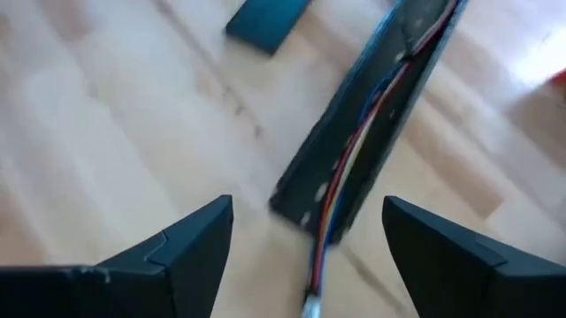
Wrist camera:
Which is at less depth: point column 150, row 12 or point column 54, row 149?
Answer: point column 54, row 149
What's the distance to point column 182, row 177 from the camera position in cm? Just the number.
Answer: 22.1
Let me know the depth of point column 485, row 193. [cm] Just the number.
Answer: 22.9
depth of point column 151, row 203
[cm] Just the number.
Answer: 21.4
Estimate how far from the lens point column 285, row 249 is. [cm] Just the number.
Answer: 20.7
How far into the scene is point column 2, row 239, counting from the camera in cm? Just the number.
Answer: 20.2
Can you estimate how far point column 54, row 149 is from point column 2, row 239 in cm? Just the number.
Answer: 7.1
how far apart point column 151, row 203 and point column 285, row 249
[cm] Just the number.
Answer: 10.5
